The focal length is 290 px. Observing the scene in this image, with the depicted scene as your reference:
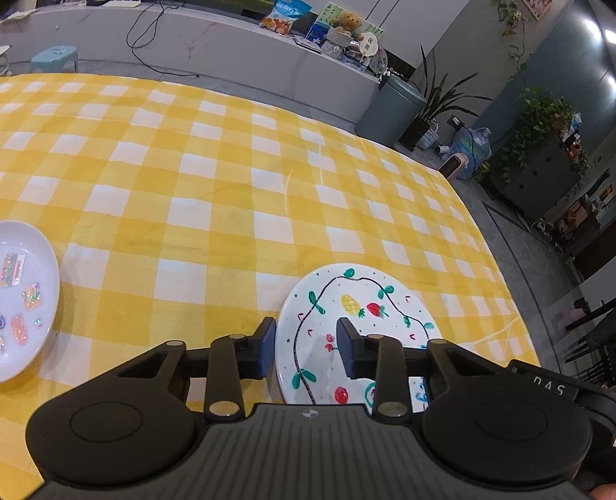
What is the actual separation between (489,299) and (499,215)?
2167 mm

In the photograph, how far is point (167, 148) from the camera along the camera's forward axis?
0.665 feet

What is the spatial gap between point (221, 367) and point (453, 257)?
31.1 cm

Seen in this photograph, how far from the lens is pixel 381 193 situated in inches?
12.33

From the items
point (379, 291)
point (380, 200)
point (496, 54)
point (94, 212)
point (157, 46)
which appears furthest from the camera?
point (496, 54)

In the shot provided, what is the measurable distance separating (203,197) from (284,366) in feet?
0.419

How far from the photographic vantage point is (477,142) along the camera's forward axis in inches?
66.02

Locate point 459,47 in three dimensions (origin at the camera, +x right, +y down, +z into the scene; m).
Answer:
(0.942, -1.311, 1.249)

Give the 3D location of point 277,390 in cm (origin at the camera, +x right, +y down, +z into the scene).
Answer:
(-1.7, 7.1, 14.1)

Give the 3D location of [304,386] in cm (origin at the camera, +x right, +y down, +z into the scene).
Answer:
(-0.2, 6.8, 14.1)

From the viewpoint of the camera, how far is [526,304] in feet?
4.438

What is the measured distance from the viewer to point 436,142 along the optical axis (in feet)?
6.203

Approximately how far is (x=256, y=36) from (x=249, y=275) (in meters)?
1.320

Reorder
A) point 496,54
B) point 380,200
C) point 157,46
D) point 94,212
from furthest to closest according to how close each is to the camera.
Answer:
1. point 496,54
2. point 157,46
3. point 380,200
4. point 94,212

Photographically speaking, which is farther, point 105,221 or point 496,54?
point 496,54

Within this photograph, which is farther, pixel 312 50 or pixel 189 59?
pixel 312 50

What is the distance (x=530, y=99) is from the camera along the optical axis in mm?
1457

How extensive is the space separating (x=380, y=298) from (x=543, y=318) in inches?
78.27

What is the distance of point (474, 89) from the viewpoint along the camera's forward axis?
149.5 cm

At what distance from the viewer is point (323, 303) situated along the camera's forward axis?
6.87 inches

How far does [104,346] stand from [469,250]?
1.317 ft

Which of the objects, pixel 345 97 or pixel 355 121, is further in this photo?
pixel 355 121

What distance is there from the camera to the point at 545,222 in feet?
8.814
